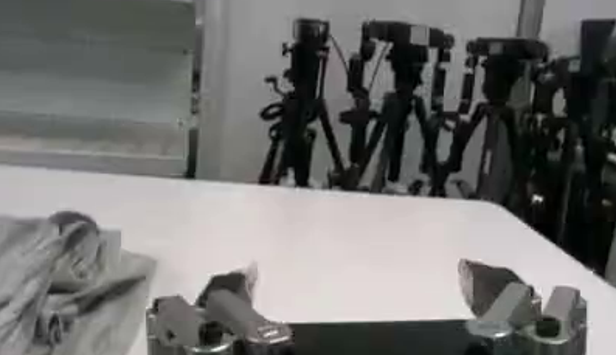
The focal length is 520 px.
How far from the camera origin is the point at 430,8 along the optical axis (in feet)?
5.628

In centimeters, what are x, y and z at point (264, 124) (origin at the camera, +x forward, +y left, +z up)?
(168.8, 13.8, 17.2)

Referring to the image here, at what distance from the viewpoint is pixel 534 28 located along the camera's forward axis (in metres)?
1.765

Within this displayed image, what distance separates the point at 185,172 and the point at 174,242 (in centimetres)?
59.6

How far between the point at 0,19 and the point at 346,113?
35.69 inches

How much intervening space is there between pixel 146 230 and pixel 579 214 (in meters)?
1.215

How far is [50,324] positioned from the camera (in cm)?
35.3

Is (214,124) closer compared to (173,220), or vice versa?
(173,220)

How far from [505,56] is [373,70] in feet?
1.390

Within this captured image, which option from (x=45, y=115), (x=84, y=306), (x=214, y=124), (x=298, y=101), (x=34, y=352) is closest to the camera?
(x=34, y=352)

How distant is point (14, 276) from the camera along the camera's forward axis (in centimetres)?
40.2

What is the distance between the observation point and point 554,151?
54.35 inches

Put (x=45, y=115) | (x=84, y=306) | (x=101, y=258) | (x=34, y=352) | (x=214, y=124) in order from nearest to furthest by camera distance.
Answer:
1. (x=34, y=352)
2. (x=84, y=306)
3. (x=101, y=258)
4. (x=45, y=115)
5. (x=214, y=124)

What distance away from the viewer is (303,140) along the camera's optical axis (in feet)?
3.739

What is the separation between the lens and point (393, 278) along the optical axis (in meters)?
0.489

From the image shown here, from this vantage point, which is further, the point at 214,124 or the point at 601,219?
the point at 214,124

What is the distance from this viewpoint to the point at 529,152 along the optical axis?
4.365ft

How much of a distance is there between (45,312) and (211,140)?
4.152 feet

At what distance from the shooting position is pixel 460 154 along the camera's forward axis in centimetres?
146.0

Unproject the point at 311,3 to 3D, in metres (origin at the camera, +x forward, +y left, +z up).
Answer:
(1.644, -0.012, 0.557)

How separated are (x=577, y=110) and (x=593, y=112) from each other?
0.046 m

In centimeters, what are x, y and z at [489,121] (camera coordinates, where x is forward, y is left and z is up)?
(134.4, -48.9, 15.0)

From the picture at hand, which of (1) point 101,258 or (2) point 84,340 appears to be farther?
(1) point 101,258
